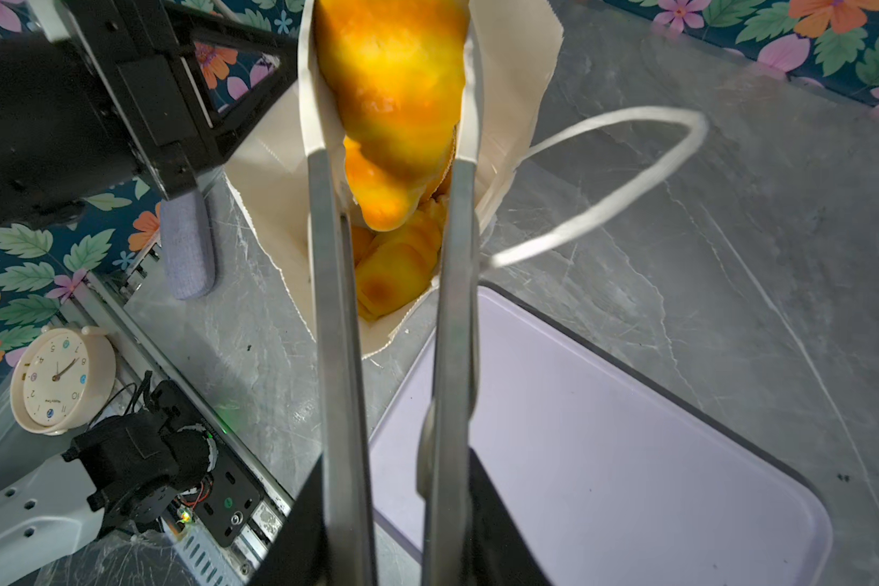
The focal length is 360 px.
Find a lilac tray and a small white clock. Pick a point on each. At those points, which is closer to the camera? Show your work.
Lilac tray: at (645, 506), depth ~ 35.1 cm
Small white clock: at (65, 370), depth ~ 47.6 cm
Comparison: 35.1 < 47.6
Closer to the camera: lilac tray
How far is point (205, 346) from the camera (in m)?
0.487
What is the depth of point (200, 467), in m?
0.418
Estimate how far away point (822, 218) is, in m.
0.382
